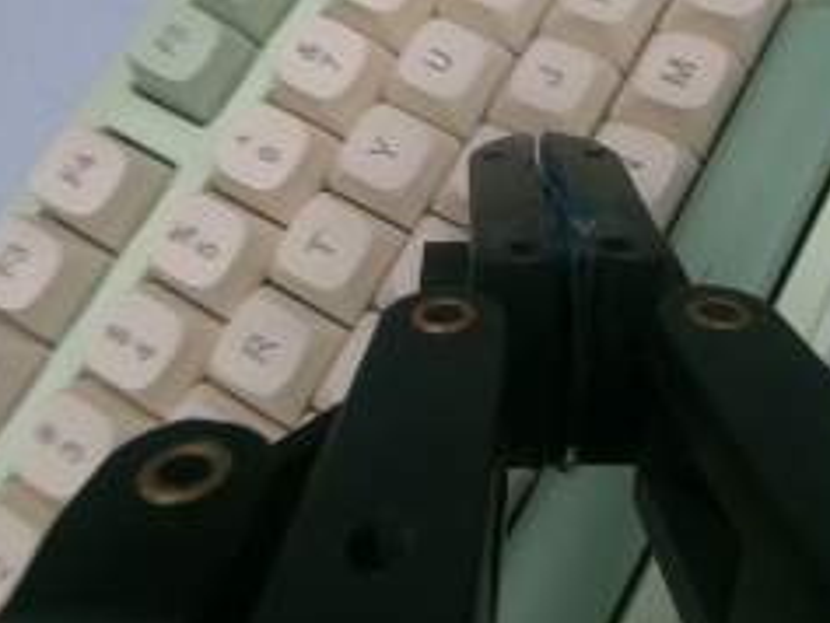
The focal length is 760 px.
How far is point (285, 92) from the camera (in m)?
0.13
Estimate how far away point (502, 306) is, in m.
0.08
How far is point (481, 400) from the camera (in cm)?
6.6
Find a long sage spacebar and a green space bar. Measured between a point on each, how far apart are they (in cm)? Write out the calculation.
Long sage spacebar: pixel (737, 232), depth ≈ 11.4 cm
Green space bar: pixel (576, 540), depth ≈ 10.5 cm
Difference in the image plane ≈ 5.0 cm
Depth difference = 11.4 − 10.5 = 0.9 cm
Total distance = √(difference in the image plane² + depth difference²) = √(5.0² + 0.9²) = 5.1 cm
